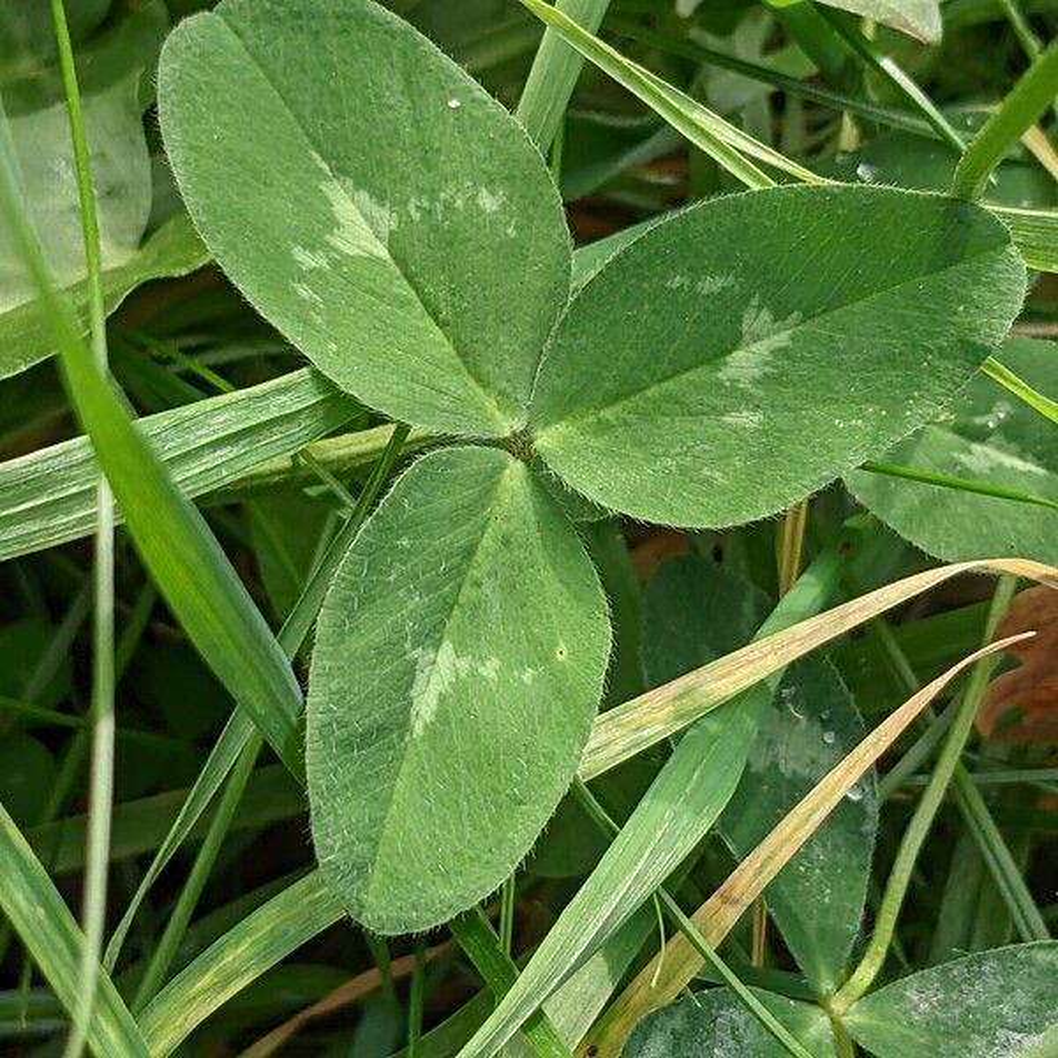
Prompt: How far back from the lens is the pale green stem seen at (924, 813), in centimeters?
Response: 15.0 centimeters

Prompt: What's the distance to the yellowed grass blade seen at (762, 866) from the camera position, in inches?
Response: 5.4 inches

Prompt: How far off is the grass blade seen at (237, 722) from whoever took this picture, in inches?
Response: 5.3 inches

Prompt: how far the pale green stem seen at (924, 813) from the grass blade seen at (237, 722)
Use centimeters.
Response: 4.7 centimeters

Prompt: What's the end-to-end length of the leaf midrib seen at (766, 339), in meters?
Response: 0.030 meters

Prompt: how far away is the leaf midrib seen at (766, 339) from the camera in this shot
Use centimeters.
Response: 12.9 centimeters

